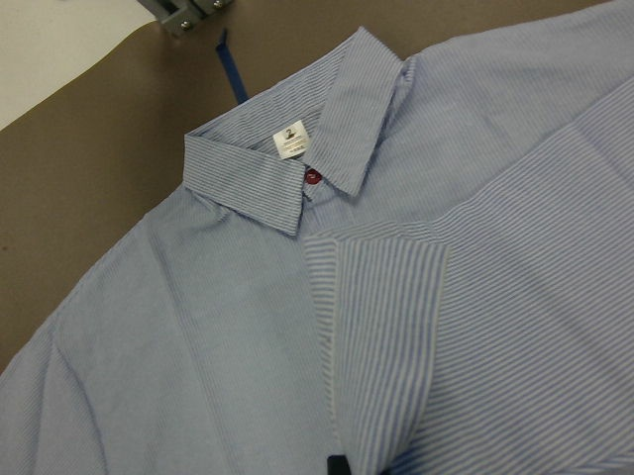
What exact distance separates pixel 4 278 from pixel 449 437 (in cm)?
42.6

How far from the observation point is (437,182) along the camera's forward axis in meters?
0.312

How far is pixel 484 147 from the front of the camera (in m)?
0.305

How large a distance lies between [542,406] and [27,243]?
0.444 metres

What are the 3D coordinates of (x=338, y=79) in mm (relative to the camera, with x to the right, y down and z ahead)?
(15, -115, 338)

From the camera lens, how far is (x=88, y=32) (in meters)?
0.438

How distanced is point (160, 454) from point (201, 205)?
0.198 meters

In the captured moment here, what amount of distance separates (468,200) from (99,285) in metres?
0.310

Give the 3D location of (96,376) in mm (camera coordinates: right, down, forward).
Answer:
(-187, 119, 386)

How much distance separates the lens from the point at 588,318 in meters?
0.271

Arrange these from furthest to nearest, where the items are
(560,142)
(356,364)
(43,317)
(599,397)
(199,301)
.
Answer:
(43,317) → (199,301) → (560,142) → (599,397) → (356,364)

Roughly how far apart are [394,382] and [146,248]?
29.2 centimetres

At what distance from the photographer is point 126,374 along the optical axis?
37.6 cm

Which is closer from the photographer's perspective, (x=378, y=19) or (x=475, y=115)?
(x=475, y=115)

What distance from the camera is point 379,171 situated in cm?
32.6

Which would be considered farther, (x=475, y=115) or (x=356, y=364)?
(x=475, y=115)

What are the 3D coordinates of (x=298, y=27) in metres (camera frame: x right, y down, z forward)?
(-0.015, -0.165, 0.361)

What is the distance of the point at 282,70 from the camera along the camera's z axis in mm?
362

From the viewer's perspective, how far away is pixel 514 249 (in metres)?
0.290

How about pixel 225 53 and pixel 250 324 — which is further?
pixel 225 53

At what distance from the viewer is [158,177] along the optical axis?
389mm

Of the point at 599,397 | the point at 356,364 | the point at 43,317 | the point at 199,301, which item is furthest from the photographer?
the point at 43,317

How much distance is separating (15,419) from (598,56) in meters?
0.543
